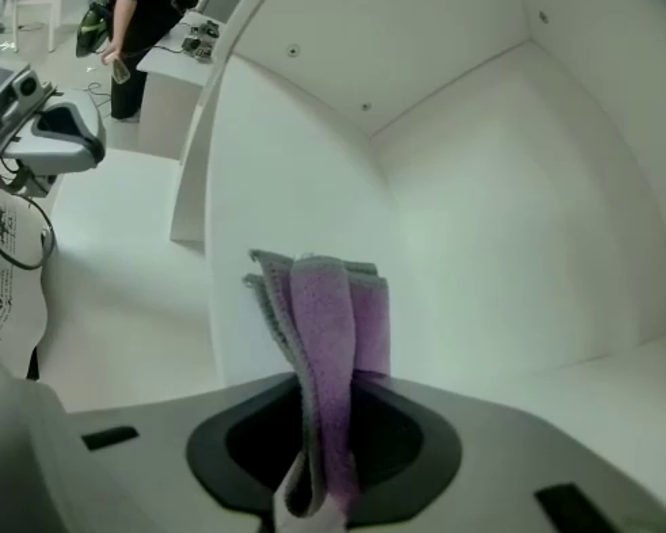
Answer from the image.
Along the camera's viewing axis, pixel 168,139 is 899 mm out.
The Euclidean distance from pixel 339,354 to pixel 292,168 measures 146 mm.
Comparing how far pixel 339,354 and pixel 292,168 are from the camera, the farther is pixel 292,168.
